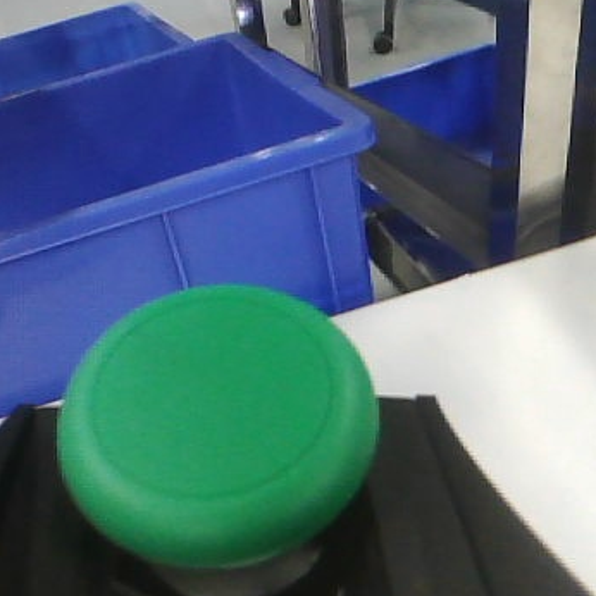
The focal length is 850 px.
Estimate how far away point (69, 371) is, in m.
0.562
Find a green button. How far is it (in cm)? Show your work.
Location: (219, 426)
Edge pixels: (129, 554), (315, 308)
Apparent size = √((315 − 129)² + (554 − 308)²) = 308 px
Real size ≈ 3.7 cm
Depth = focal length × real size / apparent size = 850 × 3.7 / 308 = 10.2 cm
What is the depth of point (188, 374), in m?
0.102
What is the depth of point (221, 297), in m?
0.111
